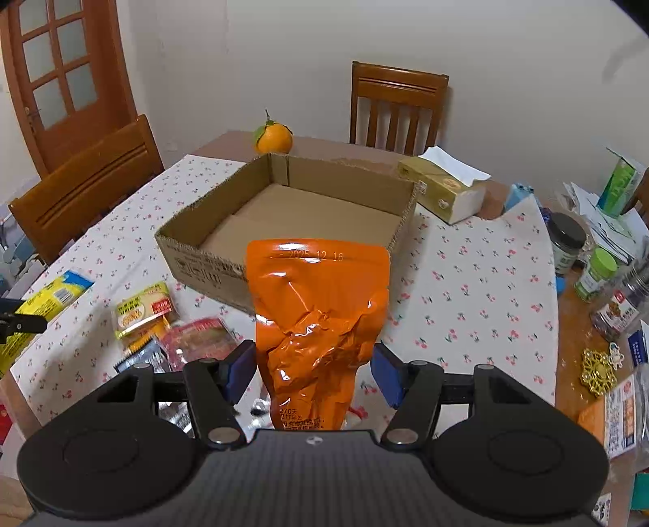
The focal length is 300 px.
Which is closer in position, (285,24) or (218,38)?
(285,24)

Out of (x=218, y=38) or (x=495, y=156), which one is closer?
(x=495, y=156)

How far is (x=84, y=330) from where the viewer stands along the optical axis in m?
0.319

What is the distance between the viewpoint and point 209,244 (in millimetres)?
397

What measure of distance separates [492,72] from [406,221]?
1.012 metres

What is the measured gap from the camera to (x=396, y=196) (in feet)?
1.391

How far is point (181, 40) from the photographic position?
3.857 feet

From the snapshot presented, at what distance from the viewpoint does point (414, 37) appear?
2.765ft

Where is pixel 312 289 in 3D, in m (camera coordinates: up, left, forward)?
(-0.005, 0.000, 0.133)

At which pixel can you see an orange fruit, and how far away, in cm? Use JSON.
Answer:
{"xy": [272, 137], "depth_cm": 56.2}

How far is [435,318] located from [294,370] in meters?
0.250

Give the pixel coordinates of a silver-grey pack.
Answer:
[141,358]

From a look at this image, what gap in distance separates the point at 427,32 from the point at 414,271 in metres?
1.063

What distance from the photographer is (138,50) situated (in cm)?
128.1

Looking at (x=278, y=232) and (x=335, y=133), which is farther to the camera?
(x=335, y=133)

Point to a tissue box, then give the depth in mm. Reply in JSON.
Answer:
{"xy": [443, 189], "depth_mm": 419}

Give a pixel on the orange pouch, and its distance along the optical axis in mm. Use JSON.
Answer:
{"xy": [318, 320], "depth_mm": 129}

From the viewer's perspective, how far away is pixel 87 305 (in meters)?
0.348

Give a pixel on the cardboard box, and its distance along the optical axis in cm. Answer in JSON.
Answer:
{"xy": [308, 211], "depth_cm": 45.2}

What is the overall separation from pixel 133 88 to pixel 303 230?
6.754ft

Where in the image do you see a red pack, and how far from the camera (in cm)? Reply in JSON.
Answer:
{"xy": [199, 337], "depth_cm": 27.8}

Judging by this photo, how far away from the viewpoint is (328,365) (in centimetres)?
12.8

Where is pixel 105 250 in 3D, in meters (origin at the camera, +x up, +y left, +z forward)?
(0.047, 0.357, 0.427)
